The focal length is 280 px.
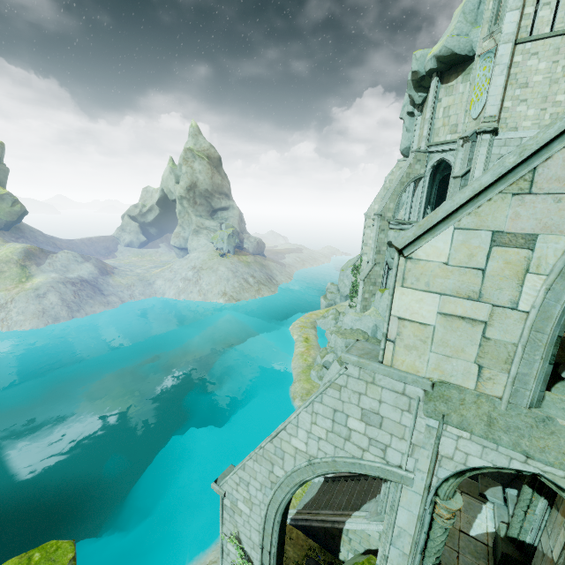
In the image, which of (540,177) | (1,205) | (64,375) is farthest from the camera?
(1,205)

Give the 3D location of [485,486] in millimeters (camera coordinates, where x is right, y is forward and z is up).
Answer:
(8070, 11203, -8105)

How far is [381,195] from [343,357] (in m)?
31.3

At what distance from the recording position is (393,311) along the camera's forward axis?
5.06 metres

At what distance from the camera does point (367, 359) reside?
5484 mm

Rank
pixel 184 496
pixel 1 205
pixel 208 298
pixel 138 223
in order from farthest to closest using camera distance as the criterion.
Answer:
pixel 138 223
pixel 1 205
pixel 208 298
pixel 184 496

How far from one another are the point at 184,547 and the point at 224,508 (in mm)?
7446

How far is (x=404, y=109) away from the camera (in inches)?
1219

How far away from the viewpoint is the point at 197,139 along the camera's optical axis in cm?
6228

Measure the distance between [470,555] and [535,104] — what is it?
23507 mm

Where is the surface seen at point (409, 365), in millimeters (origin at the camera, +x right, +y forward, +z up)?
(2277, 5078, -1484)

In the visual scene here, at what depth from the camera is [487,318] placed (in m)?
4.30

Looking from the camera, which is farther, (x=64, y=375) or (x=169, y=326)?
(x=169, y=326)

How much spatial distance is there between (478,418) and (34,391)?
3860 centimetres

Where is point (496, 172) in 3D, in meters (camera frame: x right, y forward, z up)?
(2.92, 3.86, 1.50)

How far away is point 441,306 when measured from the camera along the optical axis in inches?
182

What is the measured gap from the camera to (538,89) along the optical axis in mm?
17250

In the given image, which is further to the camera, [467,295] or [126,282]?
[126,282]

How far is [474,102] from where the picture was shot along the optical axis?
63.6 feet

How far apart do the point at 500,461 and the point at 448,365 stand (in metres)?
1.68

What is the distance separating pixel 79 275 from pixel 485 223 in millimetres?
51898

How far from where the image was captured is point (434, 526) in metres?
5.62

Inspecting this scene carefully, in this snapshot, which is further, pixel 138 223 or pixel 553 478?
pixel 138 223
